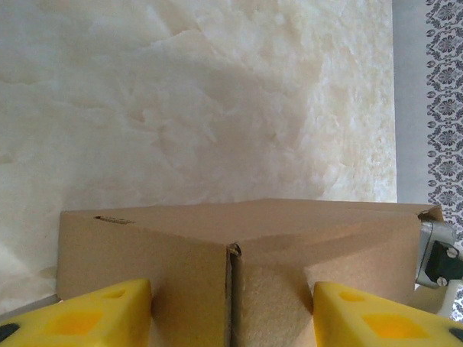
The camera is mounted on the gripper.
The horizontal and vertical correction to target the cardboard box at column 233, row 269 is 0.0 centimetres right and 2.0 centimetres up.
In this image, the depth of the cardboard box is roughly 7.5 centimetres.
